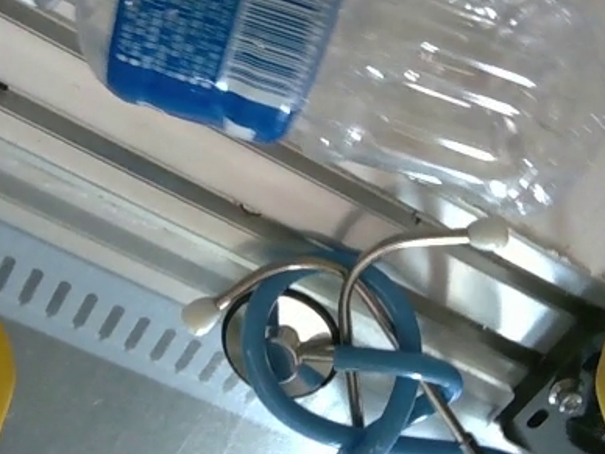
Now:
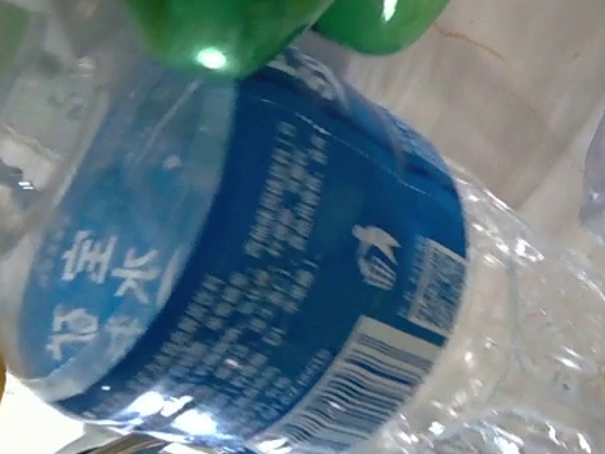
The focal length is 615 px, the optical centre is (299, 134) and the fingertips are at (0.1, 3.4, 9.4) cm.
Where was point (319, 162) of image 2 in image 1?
out of view
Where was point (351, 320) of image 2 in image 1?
out of view
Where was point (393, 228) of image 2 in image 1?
out of view
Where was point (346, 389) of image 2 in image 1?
[264, 14]
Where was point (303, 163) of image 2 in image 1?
out of view
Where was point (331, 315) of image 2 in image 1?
out of view
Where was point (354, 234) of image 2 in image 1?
out of view
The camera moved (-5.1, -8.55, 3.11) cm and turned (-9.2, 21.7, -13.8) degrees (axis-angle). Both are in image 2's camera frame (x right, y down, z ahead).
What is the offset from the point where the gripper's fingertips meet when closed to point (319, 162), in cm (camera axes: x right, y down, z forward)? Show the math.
Match in image 1: out of view, so can't triangulate
Depth by eye ≈ 7.6 cm
Right of the camera = (x - centre x) · depth / focal length = (319 - 299) · 7.6 / 615 = 0.2 cm
Down from the camera = (y - centre y) · depth / focal length = (162 - 134) · 7.6 / 615 = 0.3 cm
Offset = (right, down, depth) - fingertips = (0.2, 0.3, 7.6) - (0.1, 3.4, 9.4) = (0.1, -3.1, -1.8) cm
Would closing now pinch that exact spot? no
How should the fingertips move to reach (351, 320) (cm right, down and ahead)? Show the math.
Match in image 1: out of view, so can't triangulate
Depth by eye ≈ 7.8 cm
Right of the camera = (x - centre x) · depth / focal length = (351 - 299) · 7.8 / 615 = 0.7 cm
Down from the camera = (y - centre y) · depth / focal length = (320 - 134) · 7.8 / 615 = 2.4 cm
Offset = (right, down, depth) - fingertips = (0.7, 2.4, 7.8) - (0.1, 3.4, 9.4) = (0.6, -1.0, -1.6) cm
Would closing now pinch that exact spot? maybe
